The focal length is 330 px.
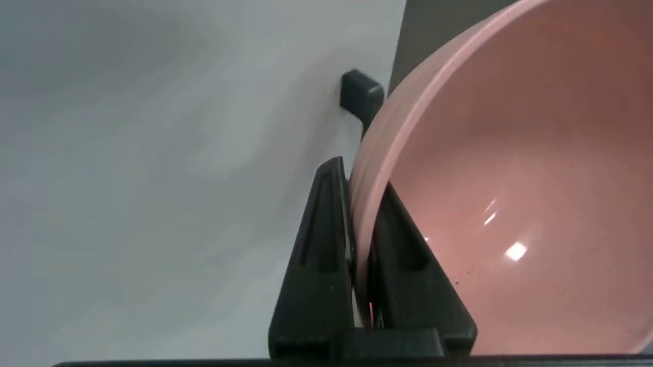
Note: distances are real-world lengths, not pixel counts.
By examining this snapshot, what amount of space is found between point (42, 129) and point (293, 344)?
0.316ft

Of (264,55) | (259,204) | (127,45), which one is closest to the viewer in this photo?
(127,45)

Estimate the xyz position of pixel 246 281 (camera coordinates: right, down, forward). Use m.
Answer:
(-0.061, 0.070, 0.251)

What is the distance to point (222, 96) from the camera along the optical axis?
133 mm

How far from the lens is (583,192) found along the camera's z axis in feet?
0.489

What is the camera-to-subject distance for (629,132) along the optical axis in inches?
5.24

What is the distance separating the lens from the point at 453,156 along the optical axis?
0.473ft

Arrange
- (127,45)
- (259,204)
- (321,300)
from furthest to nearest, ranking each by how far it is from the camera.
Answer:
(259,204) → (127,45) → (321,300)

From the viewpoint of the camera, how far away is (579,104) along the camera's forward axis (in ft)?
0.435

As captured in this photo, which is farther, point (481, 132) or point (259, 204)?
point (259, 204)

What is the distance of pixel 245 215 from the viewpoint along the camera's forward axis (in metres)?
0.197

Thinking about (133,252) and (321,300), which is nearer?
(321,300)

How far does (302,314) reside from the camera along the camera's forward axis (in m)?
0.068

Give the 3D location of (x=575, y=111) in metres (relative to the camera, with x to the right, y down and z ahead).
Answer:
(0.101, -0.031, 0.135)

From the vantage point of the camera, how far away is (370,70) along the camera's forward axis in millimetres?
191

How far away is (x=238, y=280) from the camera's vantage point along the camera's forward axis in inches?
9.48

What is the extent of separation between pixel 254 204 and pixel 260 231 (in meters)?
0.031

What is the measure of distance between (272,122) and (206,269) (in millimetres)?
102

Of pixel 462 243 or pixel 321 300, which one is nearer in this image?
pixel 321 300

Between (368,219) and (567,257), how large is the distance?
0.405 ft

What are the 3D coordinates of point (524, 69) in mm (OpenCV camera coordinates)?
(73, -44, 122)

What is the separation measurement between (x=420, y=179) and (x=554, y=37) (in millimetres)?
67

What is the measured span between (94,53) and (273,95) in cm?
7.2
